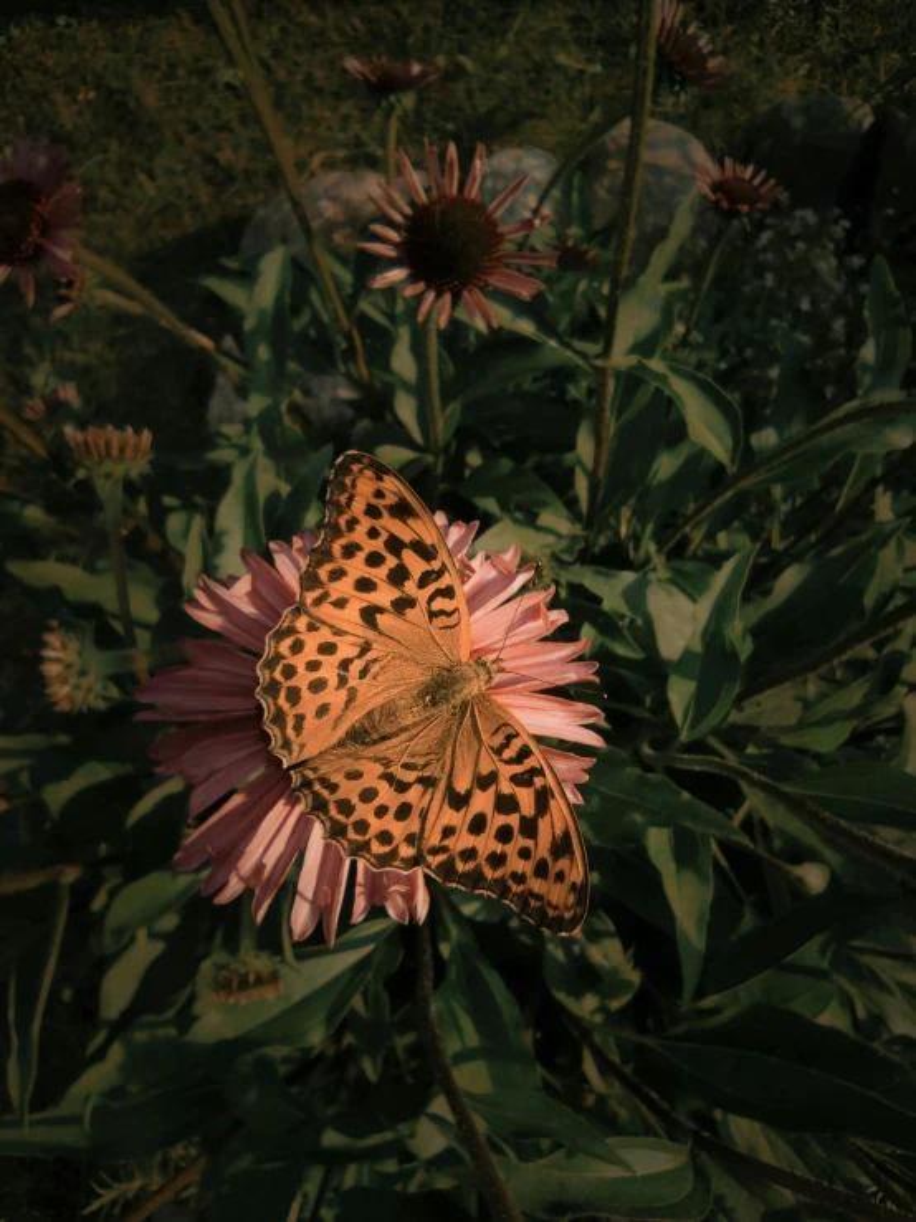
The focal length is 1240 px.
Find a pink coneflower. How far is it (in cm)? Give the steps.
Pixel: (263, 779)
Edge pixels: (190, 802), (564, 614)
Apparent size = sqrt((564 - 190)**2 + (802 - 614)**2) = 419 px
True size ~ 5.8 cm
Depth = focal length * true size / apparent size = 1240 * 5.8 / 419 = 17.2 cm
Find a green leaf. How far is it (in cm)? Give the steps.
Pixel: (300, 997)
Edge pixels: (192, 1044), (395, 928)
Apparent size = sqrt((395 - 192)**2 + (1044 - 928)**2) = 234 px
True size ~ 3.8 cm
Depth = focal length * true size / apparent size = 1240 * 3.8 / 234 = 20.1 cm
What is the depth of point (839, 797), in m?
0.188
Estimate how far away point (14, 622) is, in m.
0.288
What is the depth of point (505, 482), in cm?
23.5
